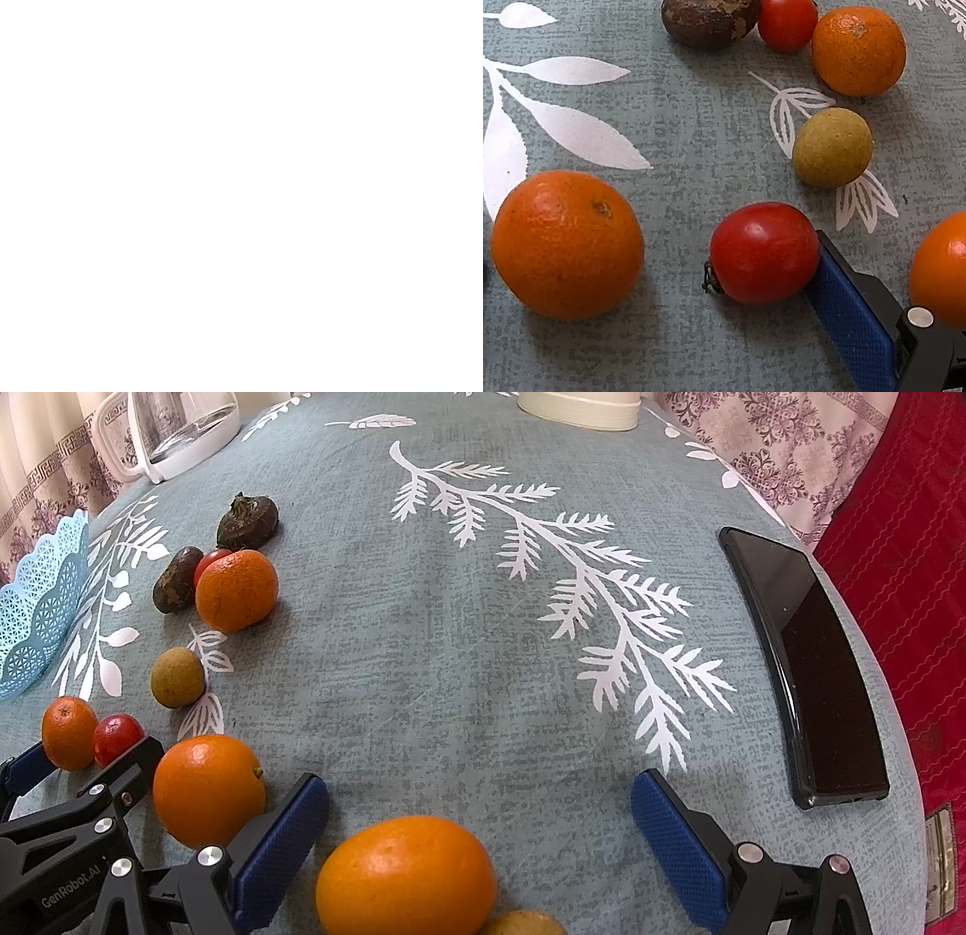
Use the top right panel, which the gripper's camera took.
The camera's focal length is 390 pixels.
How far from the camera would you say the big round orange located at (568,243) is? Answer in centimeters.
8.1 centimeters
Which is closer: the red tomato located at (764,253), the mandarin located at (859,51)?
the red tomato
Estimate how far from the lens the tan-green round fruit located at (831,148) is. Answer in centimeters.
11.8 centimeters
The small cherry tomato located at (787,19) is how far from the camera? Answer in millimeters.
143 millimeters
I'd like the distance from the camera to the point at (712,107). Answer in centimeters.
14.0 centimeters
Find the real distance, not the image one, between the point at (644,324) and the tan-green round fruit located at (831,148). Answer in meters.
0.075 meters
